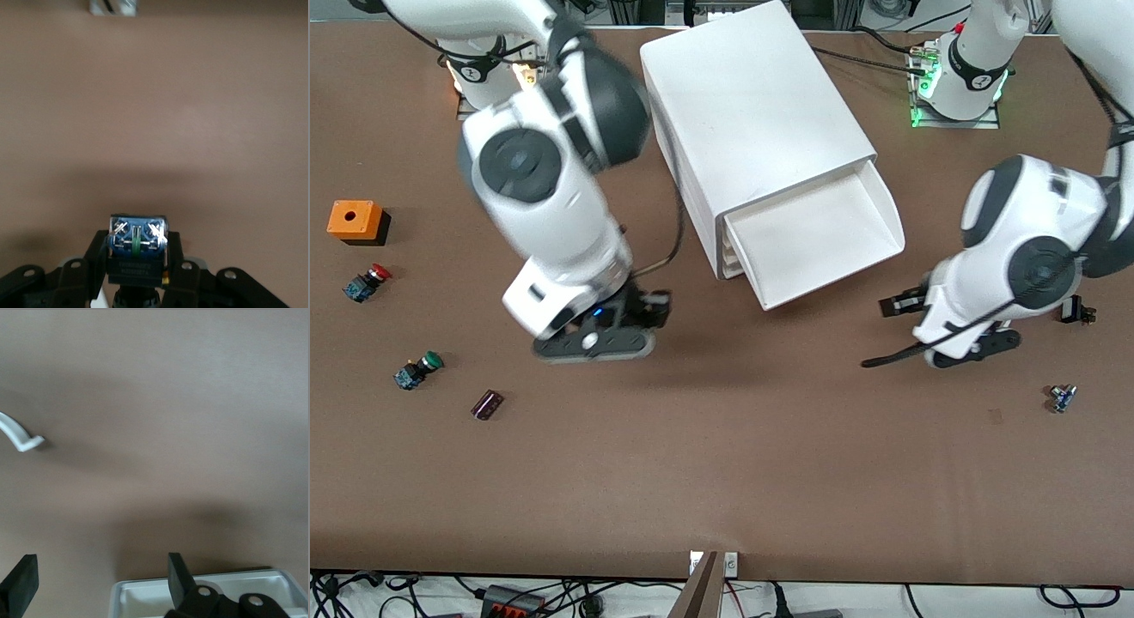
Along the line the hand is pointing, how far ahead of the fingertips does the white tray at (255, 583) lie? 20.8 centimetres
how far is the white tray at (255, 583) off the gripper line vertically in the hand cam down: 13.7 centimetres
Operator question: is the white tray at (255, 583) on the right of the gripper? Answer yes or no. yes
